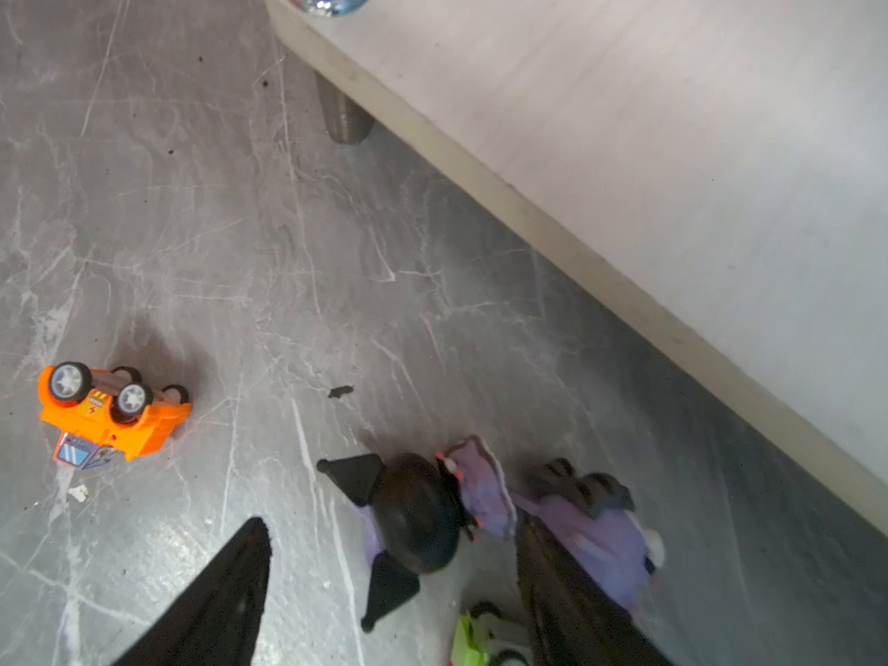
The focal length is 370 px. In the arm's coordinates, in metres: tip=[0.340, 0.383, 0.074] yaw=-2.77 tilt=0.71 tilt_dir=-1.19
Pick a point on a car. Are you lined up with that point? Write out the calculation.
Car: at (108, 412)
Where the gripper would land, going straight down: (388, 509)
Error right in the image ≈ -0.098 m
Error up in the image ≈ 0.030 m
Image right, in the arm's axes = (cos(yaw), sin(yaw)) = (cos(-2.77), sin(-2.77)) = (-0.932, -0.363)
Image up, in the arm's axes = (-sin(yaw), cos(yaw)) = (0.363, -0.932)
Move = error right · image right + error up · image up = -0.098 · (-0.932, -0.363) + 0.030 · (0.363, -0.932) = (0.102, 0.008) m
Target = tip + move = (0.340, 0.383) + (0.102, 0.008) = (0.442, 0.391) m
Length of the move = √(0.102² + 0.008²) = 0.102 m
Lined up (within 0.02 m)? 0.102 ≥ 0.02, so no
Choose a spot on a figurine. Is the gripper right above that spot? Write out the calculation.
Figurine: at (413, 520)
Where the gripper would land, going straight down: (388, 509)
Error right in the image ≈ 0.008 m
Error up in the image ≈ -0.002 m
Image right, in the arm's axes = (cos(yaw), sin(yaw)) = (cos(-2.77), sin(-2.77)) = (-0.932, -0.363)
Image up, in the arm's axes = (-sin(yaw), cos(yaw)) = (0.363, -0.932)
Move = error right · image right + error up · image up = 0.008 · (-0.932, -0.363) + (-0.002) · (0.363, -0.932) = (-0.008, -0.001) m
Target = tip + move = (0.340, 0.383) + (-0.008, -0.001) = (0.332, 0.382) m
Length of the move = √((-0.008)² + (-0.001)²) = 0.008 m
Lined up (within 0.02 m)? 0.008 < 0.02, so yes
